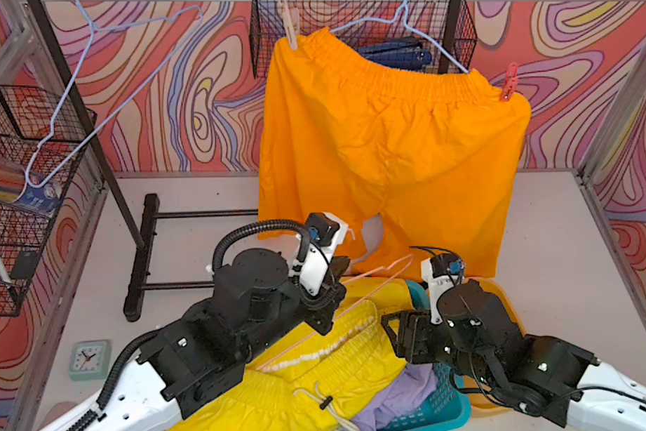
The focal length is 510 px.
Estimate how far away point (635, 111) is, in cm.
109.1
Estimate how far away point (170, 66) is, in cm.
105.0
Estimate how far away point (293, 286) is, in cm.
59.8
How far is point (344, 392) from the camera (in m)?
0.785
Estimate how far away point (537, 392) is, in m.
0.537
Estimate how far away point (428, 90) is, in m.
0.719
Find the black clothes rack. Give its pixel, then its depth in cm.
(145, 287), 102.2 cm
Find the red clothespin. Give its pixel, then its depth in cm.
(513, 79), 64.8 cm
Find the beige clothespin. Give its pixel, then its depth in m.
(292, 20), 0.763 m
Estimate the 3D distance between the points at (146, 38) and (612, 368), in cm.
94.4
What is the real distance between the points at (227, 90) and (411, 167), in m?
0.498
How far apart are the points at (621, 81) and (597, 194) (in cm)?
28.4
